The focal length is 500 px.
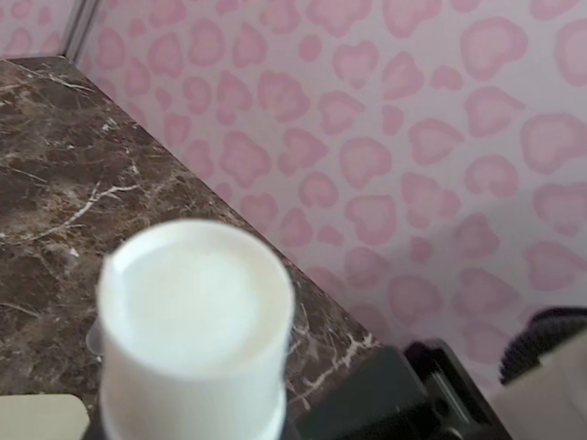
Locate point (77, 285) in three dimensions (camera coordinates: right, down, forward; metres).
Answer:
(-0.217, 0.062, 0.478)

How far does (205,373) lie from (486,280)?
73.7 centimetres

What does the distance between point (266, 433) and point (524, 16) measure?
687 millimetres

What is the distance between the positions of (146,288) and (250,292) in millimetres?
13

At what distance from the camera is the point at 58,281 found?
46.6 cm

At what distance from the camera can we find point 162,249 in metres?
0.063

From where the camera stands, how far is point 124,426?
2.45 inches

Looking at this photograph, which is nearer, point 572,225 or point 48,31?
point 572,225

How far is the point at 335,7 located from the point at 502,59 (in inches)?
8.56

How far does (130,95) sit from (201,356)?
86.0 centimetres

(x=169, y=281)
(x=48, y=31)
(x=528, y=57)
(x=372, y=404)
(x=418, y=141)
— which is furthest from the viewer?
(x=48, y=31)

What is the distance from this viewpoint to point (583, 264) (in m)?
0.707

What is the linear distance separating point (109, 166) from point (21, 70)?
0.727ft

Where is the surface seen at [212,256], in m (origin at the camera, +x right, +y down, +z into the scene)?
(-0.011, 0.004, 0.064)

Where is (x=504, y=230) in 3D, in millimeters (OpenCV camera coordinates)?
(259, 6, 723)

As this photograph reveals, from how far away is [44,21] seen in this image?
2.433 ft

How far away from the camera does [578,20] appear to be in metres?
0.634

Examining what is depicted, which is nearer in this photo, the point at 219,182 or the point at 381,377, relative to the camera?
the point at 381,377

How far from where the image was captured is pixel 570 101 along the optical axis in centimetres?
66.0

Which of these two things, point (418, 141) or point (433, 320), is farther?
point (433, 320)

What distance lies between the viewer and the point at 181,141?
83.2 cm

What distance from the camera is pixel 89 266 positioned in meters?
0.504

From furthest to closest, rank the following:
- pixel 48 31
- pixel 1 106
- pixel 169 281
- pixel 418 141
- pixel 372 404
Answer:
pixel 48 31, pixel 418 141, pixel 1 106, pixel 372 404, pixel 169 281
